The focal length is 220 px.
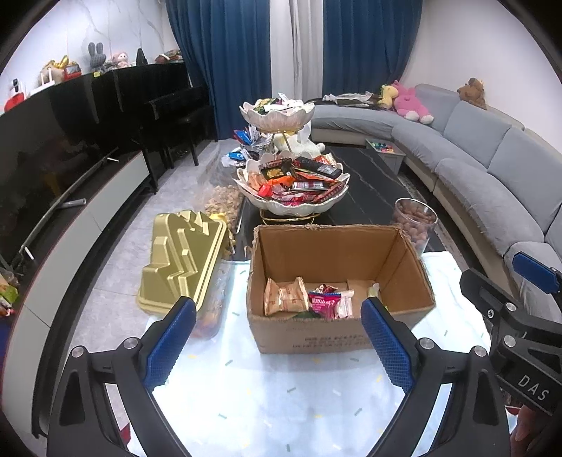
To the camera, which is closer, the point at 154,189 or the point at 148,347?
the point at 148,347

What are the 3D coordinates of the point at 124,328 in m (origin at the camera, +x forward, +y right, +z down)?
(0.731, -0.698, 0.406)

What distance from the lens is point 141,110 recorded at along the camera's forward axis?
110.1 centimetres

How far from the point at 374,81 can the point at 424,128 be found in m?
0.955

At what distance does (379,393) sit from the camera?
0.251 metres

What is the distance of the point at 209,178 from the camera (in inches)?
19.21

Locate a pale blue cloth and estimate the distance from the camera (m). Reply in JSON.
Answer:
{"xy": [281, 394], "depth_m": 0.268}

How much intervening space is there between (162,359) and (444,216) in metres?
1.630

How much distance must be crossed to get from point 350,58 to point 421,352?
2726 mm

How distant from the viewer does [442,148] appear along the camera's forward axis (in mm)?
1045

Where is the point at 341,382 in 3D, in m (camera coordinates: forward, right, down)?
(0.276, 0.100, 0.226)

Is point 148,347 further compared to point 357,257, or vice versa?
point 357,257

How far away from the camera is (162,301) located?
27.4cm

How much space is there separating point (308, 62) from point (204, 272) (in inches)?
99.83

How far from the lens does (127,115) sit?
3.595ft

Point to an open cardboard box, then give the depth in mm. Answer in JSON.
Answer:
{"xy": [337, 334], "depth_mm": 241}

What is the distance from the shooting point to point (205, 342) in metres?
0.332

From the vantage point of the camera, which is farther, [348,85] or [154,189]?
[348,85]

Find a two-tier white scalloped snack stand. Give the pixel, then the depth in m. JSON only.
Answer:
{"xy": [292, 190], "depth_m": 0.471}

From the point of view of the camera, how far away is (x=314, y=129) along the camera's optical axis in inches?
65.31
